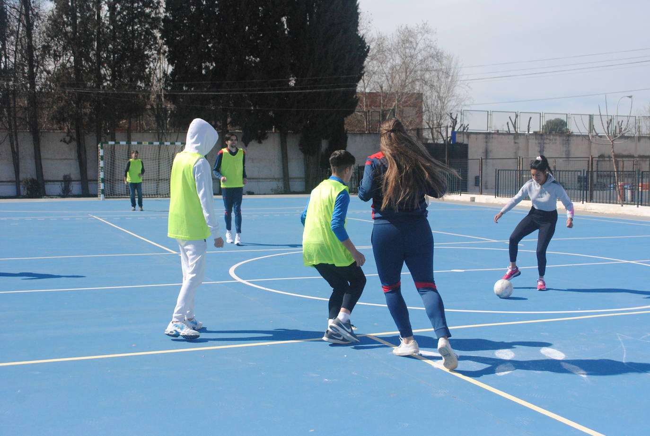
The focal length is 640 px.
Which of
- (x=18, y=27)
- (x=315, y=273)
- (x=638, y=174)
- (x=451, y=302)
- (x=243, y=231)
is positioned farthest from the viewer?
(x=18, y=27)

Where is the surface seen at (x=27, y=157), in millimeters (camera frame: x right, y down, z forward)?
(-15499, -3144, 33250)

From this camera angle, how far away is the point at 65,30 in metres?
33.0

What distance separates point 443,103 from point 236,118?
1965 centimetres

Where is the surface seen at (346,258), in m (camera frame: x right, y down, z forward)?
(0.18, 0.34, 5.44)

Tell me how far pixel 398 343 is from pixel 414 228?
1262 mm

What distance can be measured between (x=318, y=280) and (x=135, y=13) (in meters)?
30.0

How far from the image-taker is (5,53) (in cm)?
3219

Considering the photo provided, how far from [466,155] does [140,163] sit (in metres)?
25.1

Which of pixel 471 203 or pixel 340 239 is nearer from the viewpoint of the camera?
pixel 340 239

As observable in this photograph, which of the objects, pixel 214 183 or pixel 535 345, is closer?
pixel 535 345

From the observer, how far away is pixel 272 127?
37.4 m

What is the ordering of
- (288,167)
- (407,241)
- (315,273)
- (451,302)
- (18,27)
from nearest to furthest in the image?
1. (407,241)
2. (451,302)
3. (315,273)
4. (18,27)
5. (288,167)

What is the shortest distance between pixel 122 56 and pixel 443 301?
100ft

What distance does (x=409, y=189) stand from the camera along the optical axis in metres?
4.77

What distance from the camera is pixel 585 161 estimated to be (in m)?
44.6

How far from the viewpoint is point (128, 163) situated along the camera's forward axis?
20859 mm

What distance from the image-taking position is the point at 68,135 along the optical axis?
33438 millimetres

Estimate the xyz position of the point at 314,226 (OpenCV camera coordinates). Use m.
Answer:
(-0.09, 0.08, 5.54)

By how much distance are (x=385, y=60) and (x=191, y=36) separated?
17397 millimetres

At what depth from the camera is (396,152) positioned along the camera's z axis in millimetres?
4863

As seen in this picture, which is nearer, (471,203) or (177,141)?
(471,203)

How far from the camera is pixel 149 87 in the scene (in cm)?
3494
